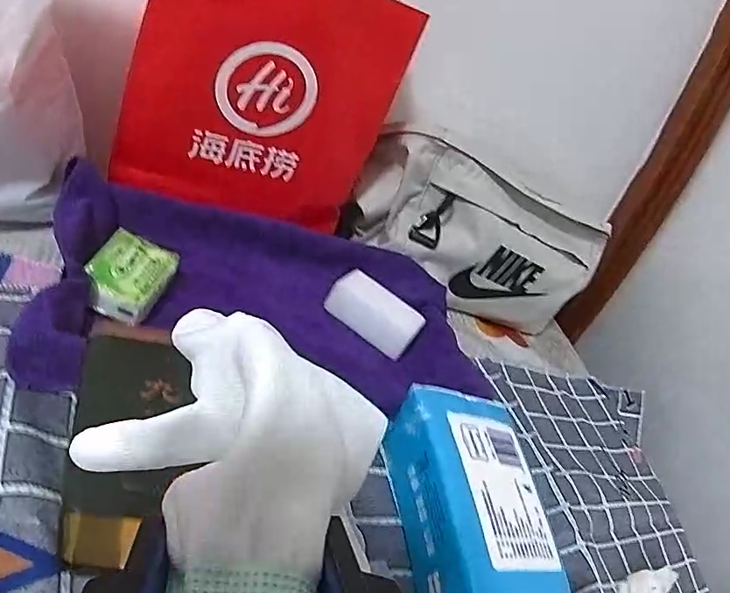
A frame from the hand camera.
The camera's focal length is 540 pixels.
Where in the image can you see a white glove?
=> <241, 419>
